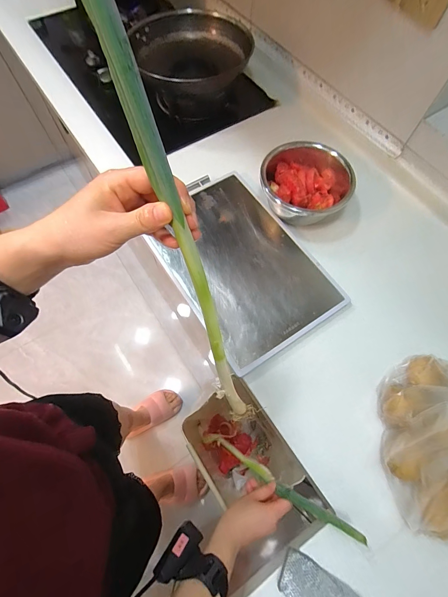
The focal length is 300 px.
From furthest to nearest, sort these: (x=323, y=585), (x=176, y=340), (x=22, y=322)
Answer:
1. (x=176, y=340)
2. (x=323, y=585)
3. (x=22, y=322)

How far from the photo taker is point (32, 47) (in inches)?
41.12

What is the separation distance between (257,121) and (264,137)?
5.7 centimetres

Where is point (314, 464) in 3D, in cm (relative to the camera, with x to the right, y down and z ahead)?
(14.6, 26.8, 48.9)

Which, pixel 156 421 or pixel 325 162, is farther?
pixel 156 421

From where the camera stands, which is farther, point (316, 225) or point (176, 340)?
point (176, 340)

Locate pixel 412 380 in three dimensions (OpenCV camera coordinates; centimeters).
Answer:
(31.0, 13.5, 49.7)

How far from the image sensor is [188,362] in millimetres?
1313

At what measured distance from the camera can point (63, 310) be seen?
4.661ft

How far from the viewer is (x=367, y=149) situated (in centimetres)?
69.3

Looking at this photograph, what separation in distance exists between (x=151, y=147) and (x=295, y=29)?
44.94 inches

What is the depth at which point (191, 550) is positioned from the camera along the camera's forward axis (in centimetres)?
40.4

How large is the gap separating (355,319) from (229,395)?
35.6 cm

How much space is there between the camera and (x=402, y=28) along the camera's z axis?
2.878 feet

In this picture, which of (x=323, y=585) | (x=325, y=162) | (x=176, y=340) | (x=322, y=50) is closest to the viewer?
(x=323, y=585)

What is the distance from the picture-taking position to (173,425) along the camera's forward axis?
120.9cm

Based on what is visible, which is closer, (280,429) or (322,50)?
(280,429)

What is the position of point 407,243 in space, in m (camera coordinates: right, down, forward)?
(0.423, -0.127, 0.700)

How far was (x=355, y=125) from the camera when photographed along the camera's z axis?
2.317 feet

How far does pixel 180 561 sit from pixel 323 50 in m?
1.363

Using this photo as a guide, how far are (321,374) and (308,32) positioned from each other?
1.083 metres

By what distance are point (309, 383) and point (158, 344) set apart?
0.908m

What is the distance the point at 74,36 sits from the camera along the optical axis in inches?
44.52
